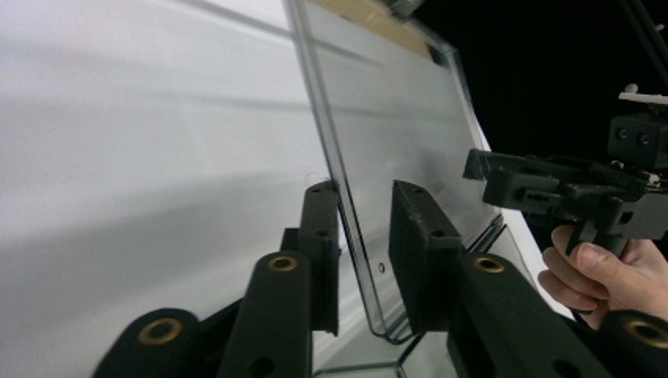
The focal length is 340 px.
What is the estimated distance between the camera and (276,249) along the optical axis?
138 millimetres

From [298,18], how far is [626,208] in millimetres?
229

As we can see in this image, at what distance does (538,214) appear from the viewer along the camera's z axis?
0.218 m

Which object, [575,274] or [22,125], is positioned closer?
[22,125]

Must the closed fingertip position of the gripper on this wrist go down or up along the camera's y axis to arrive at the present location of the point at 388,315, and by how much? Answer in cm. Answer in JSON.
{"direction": "down", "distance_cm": 5.7}

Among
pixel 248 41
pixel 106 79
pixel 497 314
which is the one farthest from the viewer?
pixel 248 41

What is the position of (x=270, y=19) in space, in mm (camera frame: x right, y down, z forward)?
(-37, -99, 199)

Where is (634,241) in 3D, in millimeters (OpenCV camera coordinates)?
(213, 37, 241)

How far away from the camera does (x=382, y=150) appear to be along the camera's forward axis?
237 millimetres

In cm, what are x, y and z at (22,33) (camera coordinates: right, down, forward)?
(-9.0, -4.5, 9.9)

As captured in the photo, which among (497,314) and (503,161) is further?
(503,161)

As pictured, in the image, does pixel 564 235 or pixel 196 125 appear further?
pixel 564 235

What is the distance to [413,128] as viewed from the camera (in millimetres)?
296

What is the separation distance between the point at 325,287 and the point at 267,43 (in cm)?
15.7

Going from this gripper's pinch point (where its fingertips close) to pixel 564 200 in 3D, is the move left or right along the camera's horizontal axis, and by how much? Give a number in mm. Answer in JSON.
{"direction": "right", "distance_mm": 133}

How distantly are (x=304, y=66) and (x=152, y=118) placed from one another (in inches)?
4.35

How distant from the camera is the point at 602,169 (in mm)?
245

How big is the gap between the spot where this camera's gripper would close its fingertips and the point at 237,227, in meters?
0.049

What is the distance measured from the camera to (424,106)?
1.118 ft

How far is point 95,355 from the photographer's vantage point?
0.084 m

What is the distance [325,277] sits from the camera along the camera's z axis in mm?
72

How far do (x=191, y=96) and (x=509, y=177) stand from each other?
7.29 inches

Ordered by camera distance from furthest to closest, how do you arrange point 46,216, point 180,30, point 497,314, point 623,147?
point 623,147, point 180,30, point 46,216, point 497,314

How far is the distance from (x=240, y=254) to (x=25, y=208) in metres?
0.061

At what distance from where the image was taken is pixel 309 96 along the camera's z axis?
19.1 centimetres

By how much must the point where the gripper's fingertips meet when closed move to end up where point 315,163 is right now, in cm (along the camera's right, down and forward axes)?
(-1.9, -2.1, 6.5)

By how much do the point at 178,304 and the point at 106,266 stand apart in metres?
0.023
